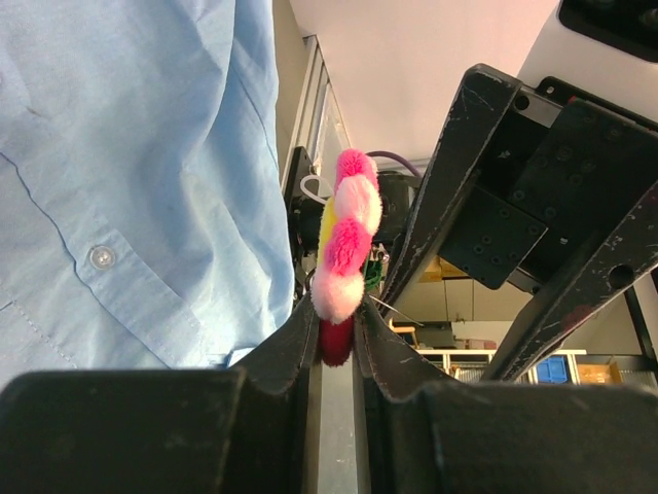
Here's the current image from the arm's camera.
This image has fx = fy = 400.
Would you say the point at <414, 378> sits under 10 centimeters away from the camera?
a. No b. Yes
b
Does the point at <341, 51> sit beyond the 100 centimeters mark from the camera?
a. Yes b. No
b
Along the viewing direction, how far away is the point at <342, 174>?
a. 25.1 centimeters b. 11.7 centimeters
b
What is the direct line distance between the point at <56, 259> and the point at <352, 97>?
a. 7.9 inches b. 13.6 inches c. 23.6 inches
c
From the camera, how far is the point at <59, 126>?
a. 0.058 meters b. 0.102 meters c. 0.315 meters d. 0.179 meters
d
